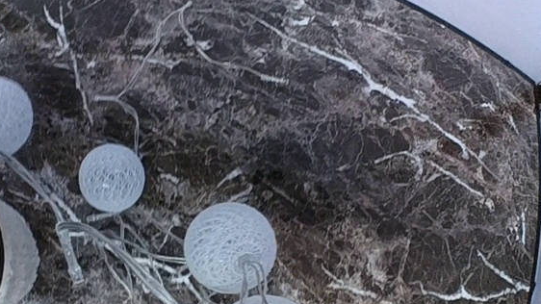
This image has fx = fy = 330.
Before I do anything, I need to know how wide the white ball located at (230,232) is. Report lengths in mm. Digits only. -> 63
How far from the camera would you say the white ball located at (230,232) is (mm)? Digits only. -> 222
